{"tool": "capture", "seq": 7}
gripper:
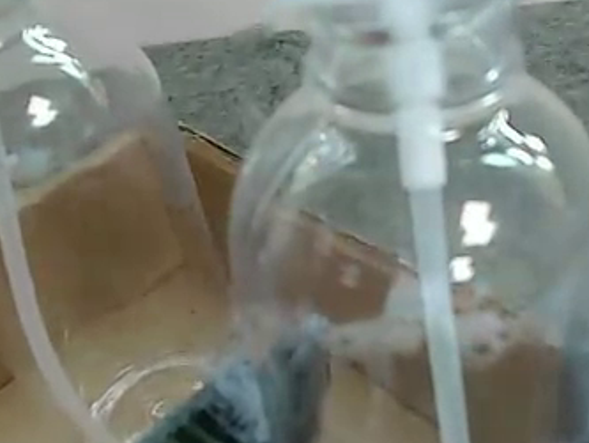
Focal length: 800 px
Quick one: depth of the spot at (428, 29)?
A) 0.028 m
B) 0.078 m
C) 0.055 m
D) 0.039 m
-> B
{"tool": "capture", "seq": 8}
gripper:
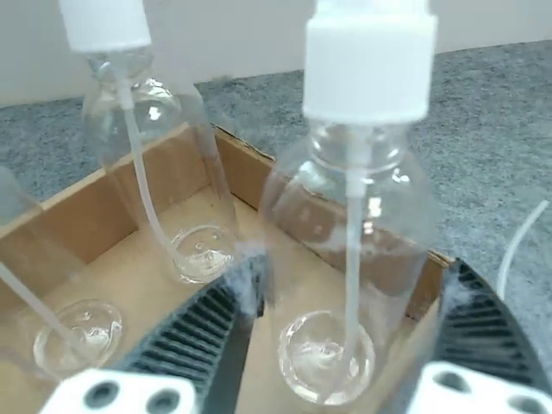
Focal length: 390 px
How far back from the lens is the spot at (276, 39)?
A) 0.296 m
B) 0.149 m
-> A
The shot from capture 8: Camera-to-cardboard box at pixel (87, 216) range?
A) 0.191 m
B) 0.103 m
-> A
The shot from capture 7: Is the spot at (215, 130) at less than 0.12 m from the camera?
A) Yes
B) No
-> B
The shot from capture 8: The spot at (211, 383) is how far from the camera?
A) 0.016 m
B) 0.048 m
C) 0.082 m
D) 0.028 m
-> C
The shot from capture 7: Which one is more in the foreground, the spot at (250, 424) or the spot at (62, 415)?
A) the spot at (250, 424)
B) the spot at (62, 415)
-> A
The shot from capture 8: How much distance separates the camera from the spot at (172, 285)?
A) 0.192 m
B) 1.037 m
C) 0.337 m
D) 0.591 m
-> A
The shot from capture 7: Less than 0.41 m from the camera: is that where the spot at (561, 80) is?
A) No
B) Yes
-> B
